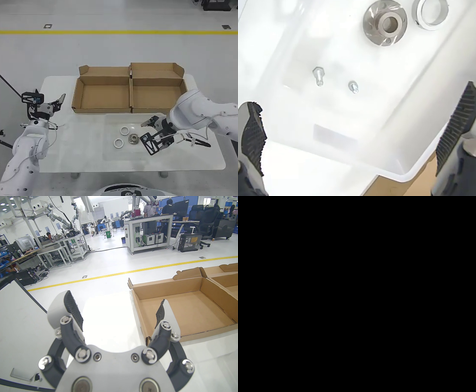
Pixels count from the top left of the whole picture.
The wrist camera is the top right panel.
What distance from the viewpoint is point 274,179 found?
0.34 m

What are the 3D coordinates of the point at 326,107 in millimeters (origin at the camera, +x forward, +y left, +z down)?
(297, 46, 13)

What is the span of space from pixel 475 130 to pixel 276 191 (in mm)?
350

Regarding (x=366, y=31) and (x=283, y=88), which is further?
(x=283, y=88)

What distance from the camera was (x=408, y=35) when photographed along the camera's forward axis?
270 mm

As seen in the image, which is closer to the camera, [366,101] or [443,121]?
[443,121]

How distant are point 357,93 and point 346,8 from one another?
0.12 metres

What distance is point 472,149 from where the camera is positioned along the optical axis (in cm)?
7.7

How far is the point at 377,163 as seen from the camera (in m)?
0.25

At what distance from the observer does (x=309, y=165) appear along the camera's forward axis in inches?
13.30

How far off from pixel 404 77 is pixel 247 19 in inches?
8.22

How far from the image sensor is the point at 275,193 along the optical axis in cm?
35.0

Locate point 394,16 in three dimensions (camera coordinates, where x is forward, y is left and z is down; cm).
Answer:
(23.4, -4.1, -9.6)

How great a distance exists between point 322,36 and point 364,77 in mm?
78

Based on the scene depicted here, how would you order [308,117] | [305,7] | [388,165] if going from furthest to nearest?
[308,117] > [388,165] > [305,7]

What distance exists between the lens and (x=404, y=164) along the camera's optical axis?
26.3cm

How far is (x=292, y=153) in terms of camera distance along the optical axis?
0.32 metres

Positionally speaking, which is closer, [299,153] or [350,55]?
[350,55]

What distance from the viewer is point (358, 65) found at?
0.908 ft

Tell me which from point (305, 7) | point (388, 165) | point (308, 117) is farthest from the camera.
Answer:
point (308, 117)

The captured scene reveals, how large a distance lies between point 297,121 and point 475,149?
0.848ft

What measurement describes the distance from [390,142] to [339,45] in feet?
0.60

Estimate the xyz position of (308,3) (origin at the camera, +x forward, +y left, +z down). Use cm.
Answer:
(23.2, 5.7, -10.8)
